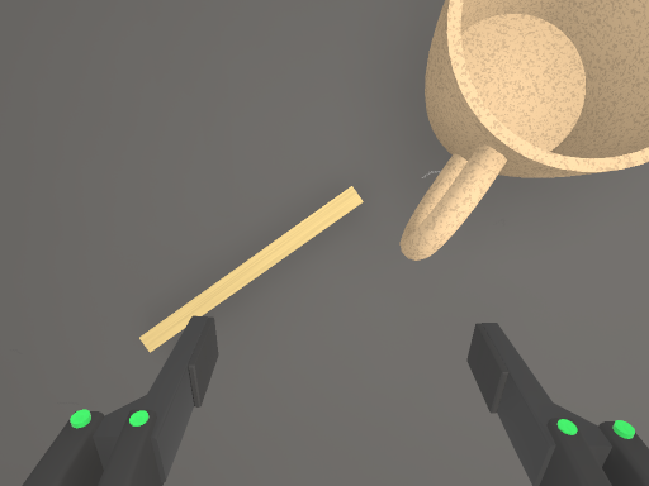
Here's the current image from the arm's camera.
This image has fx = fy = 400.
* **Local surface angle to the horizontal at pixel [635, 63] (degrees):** 84°
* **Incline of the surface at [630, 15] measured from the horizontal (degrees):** 84°
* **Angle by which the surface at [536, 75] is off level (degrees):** 0°
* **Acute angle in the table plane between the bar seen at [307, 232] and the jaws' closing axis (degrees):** 37°
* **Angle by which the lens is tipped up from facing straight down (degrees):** 6°
